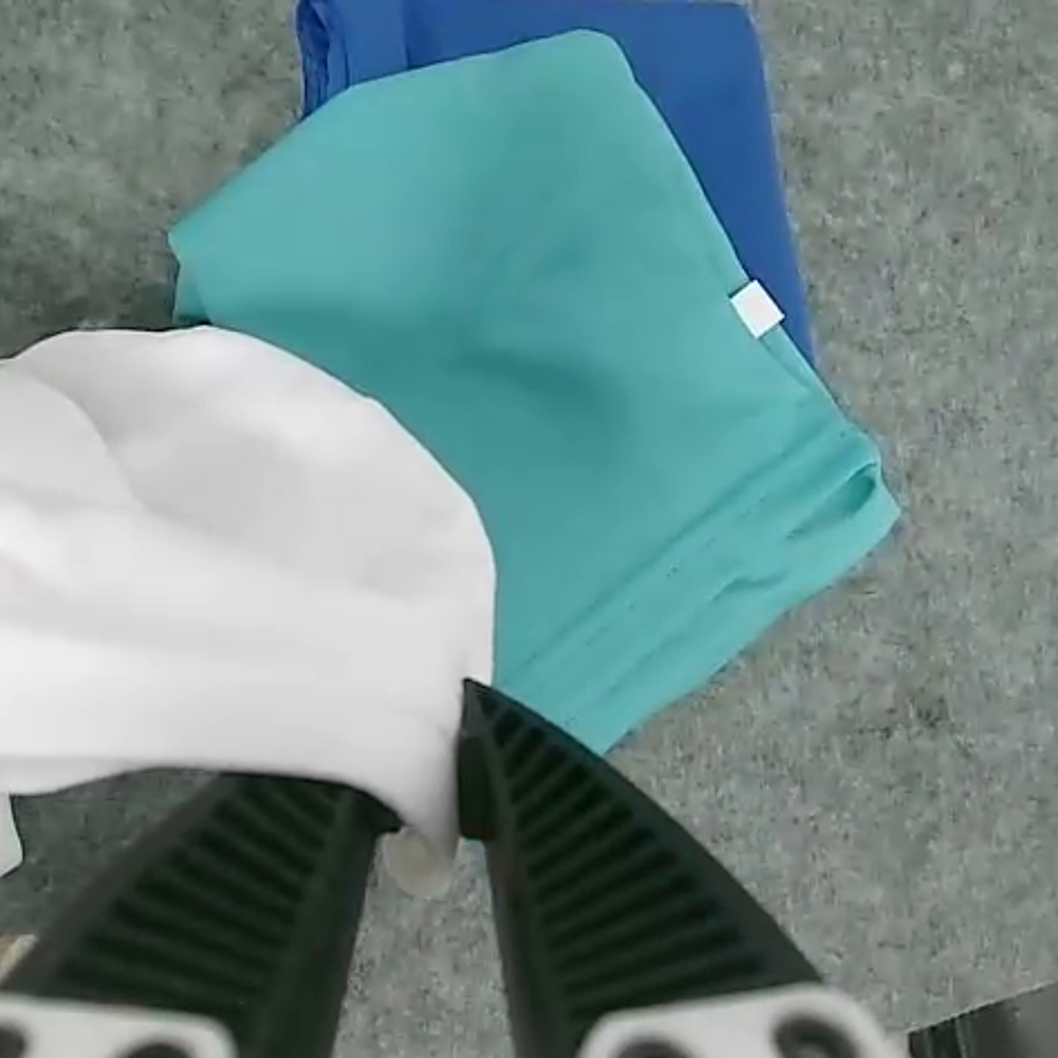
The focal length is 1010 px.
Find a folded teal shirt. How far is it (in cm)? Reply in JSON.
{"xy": [559, 337], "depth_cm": 26.0}
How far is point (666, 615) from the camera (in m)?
0.261
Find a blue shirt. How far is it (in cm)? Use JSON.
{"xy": [673, 93], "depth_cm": 29.5}
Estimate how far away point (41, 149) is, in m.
0.257
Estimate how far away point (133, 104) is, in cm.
26.5
